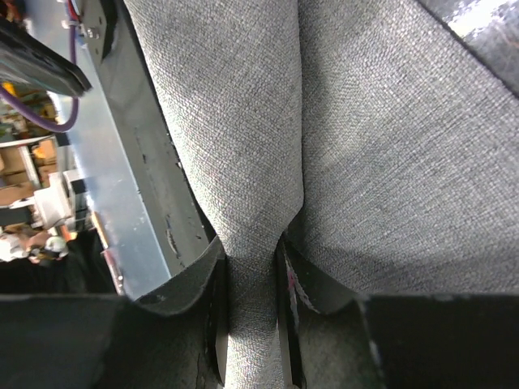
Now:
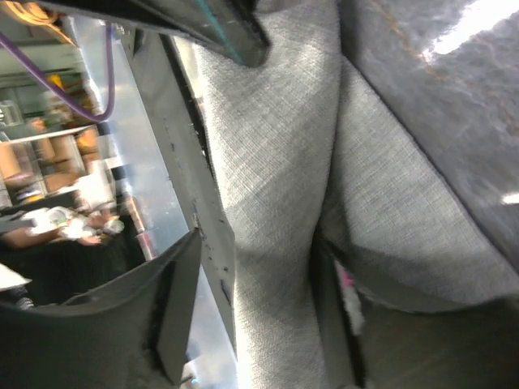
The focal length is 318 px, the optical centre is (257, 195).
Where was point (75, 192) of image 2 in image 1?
[29, 207]
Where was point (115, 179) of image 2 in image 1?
[75, 193]
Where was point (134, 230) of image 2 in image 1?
[98, 247]
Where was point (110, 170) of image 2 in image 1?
[70, 183]
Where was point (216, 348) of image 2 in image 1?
hidden
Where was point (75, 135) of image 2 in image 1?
[30, 146]
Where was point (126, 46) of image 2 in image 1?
[93, 51]
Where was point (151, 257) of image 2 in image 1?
[114, 276]
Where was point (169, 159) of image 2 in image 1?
[139, 171]
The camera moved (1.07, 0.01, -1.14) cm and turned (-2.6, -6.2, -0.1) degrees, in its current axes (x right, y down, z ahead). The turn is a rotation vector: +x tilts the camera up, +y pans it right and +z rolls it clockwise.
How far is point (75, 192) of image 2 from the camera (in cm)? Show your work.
Same point in image 1: (29, 207)
Lens distortion: small
Corrected for the turn = (29, 207) rotated by (2.6, 6.2, 0.1) degrees = (78, 192)
Parallax in x = 78 - 75 = 3 px, too small to triangulate
Depth ≈ 91.8 cm
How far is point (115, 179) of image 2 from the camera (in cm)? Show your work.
Same point in image 1: (75, 193)
Lens distortion: small
Corrected for the turn = (75, 193) rotated by (2.6, 6.2, 0.1) degrees = (118, 179)
Parallax in x = 118 - 115 = 3 px, too small to triangulate
Depth ≈ 71.3 cm
